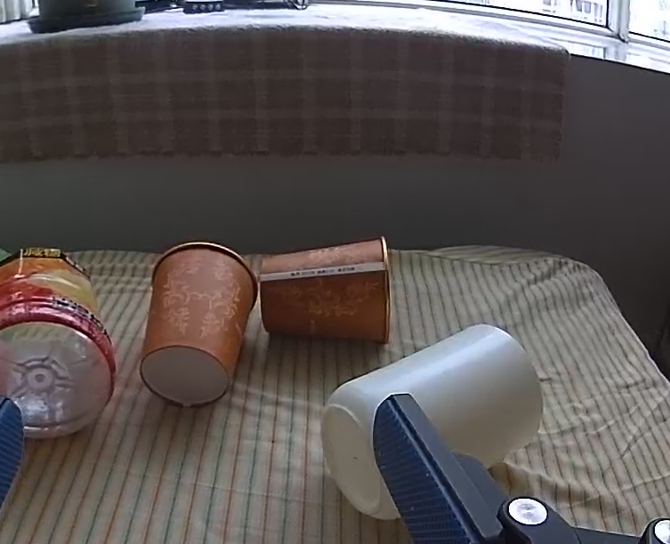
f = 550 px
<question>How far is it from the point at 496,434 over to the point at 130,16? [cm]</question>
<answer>59.4cm.</answer>
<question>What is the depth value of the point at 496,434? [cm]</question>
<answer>24.6cm.</answer>
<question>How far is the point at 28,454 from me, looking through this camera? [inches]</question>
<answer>10.2in.</answer>
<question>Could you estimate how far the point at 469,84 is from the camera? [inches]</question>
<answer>21.2in.</answer>
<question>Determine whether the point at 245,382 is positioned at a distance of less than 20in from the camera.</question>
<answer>Yes.</answer>
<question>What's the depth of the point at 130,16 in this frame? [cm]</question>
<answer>57.4cm.</answer>
